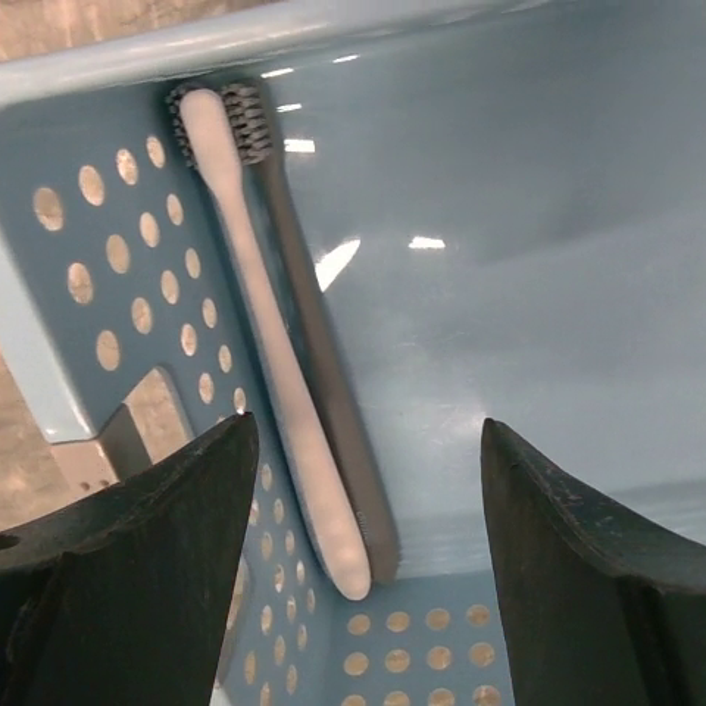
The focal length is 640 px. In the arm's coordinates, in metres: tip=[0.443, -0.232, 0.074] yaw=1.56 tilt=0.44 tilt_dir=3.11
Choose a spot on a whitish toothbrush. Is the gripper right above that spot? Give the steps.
Whitish toothbrush: at (264, 339)
Spot straight below the gripper: (373, 335)
Offset right in the image ≈ -0.031 m
Offset up in the image ≈ 0.006 m
Image right, in the arm's axes = (cos(yaw), sin(yaw)) = (cos(1.56), sin(1.56)) = (0.011, 1.000)
Image up, in the arm's axes = (-sin(yaw), cos(yaw)) = (-1.000, 0.011)
Move = offset right × image right + offset up × image up = -0.031 × (0.011, 1.000) + 0.006 × (-1.000, 0.011) = (-0.006, -0.031) m
New position = tip + move = (0.443, -0.232) + (-0.006, -0.031) = (0.437, -0.263) m
Length of the move = √((-0.006)² + (-0.031)²) = 0.032 m
Lined up (within 0.02 m)? 0.032 ≥ 0.02, so no
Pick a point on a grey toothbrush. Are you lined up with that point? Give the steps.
Grey toothbrush: at (314, 328)
Spot straight below the gripper: (373, 335)
Offset right in the image ≈ -0.018 m
Offset up in the image ≈ 0.004 m
Image right, in the arm's axes = (cos(yaw), sin(yaw)) = (cos(1.56), sin(1.56)) = (0.011, 1.000)
Image up, in the arm's axes = (-sin(yaw), cos(yaw)) = (-1.000, 0.011)
Move = offset right × image right + offset up × image up = -0.018 × (0.011, 1.000) + 0.004 × (-1.000, 0.011) = (-0.004, -0.018) m
New position = tip + move = (0.443, -0.232) + (-0.004, -0.018) = (0.439, -0.250) m
Length of the move = √((-0.004)² + (-0.018)²) = 0.018 m
Lined up (within 0.02 m)? 0.018 < 0.02, so yes
